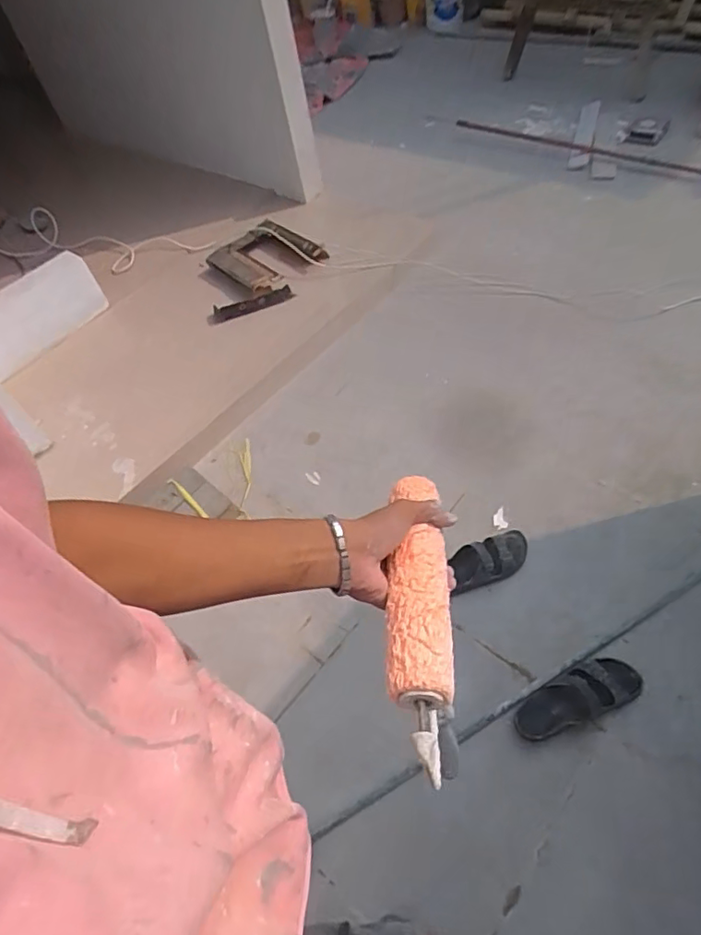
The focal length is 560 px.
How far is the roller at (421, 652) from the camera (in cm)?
51.0
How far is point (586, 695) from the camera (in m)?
1.22
